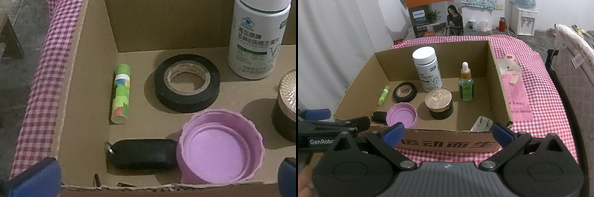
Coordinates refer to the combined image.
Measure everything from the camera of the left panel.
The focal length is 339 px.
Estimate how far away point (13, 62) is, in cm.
102.3
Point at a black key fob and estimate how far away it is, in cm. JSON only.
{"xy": [140, 153], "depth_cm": 29.7}
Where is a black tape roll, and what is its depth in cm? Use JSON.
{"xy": [187, 83], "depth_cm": 35.7}
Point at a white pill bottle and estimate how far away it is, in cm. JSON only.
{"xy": [260, 23], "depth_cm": 30.6}
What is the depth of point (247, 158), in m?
0.30
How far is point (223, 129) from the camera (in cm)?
31.9
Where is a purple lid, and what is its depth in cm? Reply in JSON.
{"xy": [219, 146], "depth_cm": 30.8}
